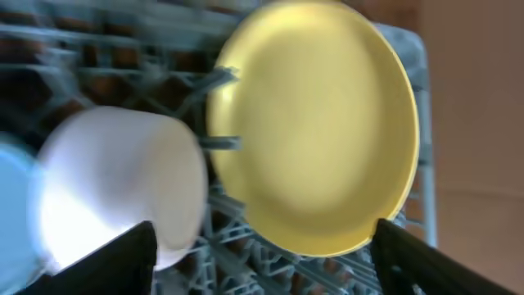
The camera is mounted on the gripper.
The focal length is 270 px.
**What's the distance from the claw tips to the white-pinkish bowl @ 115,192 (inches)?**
3.6 in.

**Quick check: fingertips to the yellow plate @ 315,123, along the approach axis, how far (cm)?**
14.4 cm.

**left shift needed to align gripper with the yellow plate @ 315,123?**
no

